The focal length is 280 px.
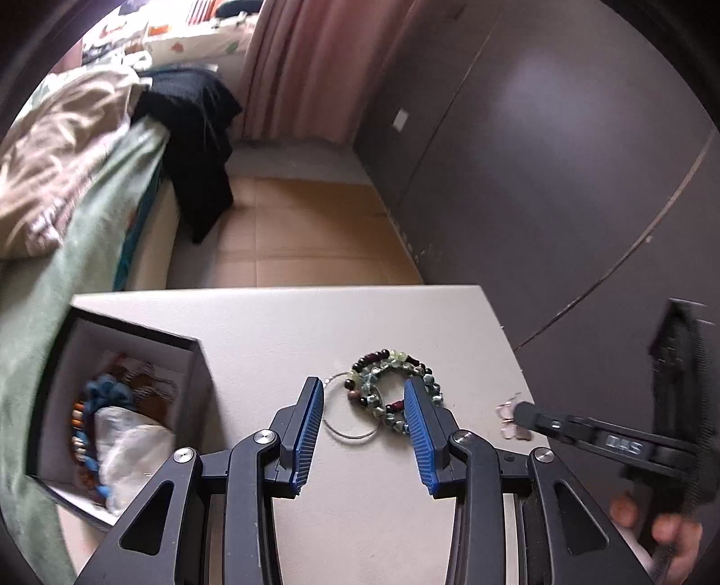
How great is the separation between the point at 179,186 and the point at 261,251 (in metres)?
0.338

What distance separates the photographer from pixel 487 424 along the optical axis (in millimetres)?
217

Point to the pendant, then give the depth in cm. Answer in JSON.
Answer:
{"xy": [508, 427], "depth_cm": 17.4}

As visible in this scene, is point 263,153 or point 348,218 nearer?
point 348,218

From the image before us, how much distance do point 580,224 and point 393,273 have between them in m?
0.626

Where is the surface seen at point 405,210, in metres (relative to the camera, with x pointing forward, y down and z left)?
(1.040, -0.408, -0.171)

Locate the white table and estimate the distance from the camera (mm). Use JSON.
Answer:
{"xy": [360, 324], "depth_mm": 235}

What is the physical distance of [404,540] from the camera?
14.4 centimetres

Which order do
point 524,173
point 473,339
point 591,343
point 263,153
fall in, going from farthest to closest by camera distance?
1. point 263,153
2. point 524,173
3. point 591,343
4. point 473,339

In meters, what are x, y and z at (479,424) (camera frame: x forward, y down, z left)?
(0.214, 0.097, -0.103)

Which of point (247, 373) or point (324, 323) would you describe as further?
point (324, 323)

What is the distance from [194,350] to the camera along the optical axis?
0.392 feet

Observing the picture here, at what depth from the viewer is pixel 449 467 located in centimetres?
6.6

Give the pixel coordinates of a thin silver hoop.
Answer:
(346, 420)

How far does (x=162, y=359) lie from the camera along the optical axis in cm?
14.1

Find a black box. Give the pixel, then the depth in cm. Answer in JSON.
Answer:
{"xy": [135, 330], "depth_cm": 11.8}

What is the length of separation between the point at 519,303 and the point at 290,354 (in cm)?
60.8

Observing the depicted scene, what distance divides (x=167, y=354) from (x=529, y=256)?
69.8 cm

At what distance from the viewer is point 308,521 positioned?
13.7cm

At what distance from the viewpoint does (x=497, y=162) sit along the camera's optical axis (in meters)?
0.612

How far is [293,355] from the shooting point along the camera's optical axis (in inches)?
7.90
